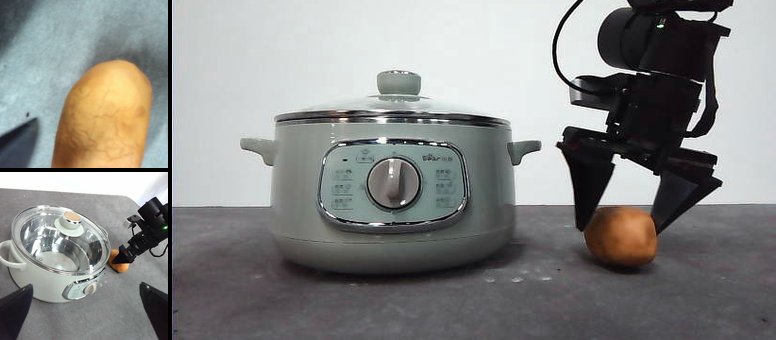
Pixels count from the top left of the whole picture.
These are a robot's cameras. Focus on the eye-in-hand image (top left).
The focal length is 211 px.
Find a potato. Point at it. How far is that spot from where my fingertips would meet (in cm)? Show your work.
Where the fingertips would meet: pixel (108, 122), depth ~ 13.4 cm
Potato: pixel (102, 129), depth ~ 11.1 cm
Ahead = object depth - fingertip depth = 11.1 - 13.4 = -2.3 cm
Right of the fingertips ~ -0.3 cm
Down from the fingertips ~ -0.1 cm
Straight-line distance = sqrt(ahead**2 + right**2 + down**2) = sqrt((-2.3)**2 + (-0.3)**2 + (-0.1)**2) = 2.3 cm
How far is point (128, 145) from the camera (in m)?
0.111
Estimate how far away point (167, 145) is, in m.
0.163
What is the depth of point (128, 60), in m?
0.162
